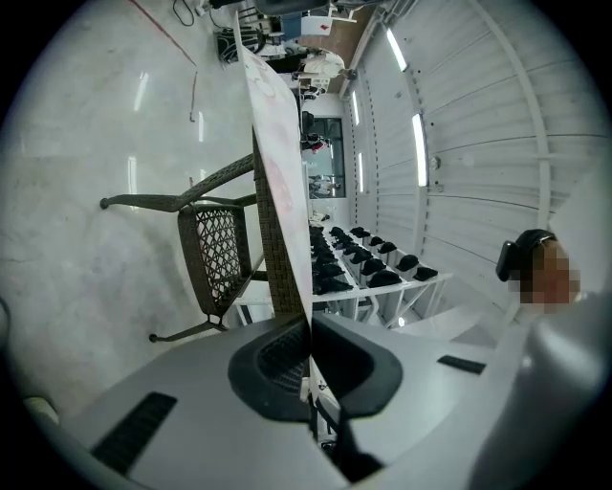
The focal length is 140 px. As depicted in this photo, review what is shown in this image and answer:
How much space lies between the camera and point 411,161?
8.016ft

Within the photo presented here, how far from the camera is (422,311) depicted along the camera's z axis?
126.0 cm

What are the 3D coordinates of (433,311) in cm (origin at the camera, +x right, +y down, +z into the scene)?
(123.7, 67.0, 107.2)

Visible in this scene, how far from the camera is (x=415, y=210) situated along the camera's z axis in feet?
8.55

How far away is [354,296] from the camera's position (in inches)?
38.97

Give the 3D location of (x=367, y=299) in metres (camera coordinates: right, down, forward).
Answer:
(0.536, 0.497, 1.188)

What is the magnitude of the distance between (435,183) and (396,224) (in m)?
1.51

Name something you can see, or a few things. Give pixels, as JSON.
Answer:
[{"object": "wicker chair", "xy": [215, 250]}, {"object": "tablecloth", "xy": [278, 172]}]

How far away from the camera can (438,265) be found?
6.659 ft

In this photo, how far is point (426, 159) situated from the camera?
5.583ft

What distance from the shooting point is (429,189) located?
2093mm

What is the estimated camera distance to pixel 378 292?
982mm
